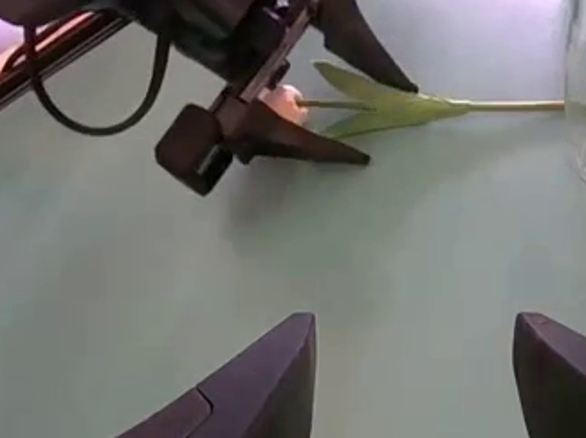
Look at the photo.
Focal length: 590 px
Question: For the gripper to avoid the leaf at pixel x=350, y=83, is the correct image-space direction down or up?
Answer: Down

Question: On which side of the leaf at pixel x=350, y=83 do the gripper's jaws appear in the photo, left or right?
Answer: Right

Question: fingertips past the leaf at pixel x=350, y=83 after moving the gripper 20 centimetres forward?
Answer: No

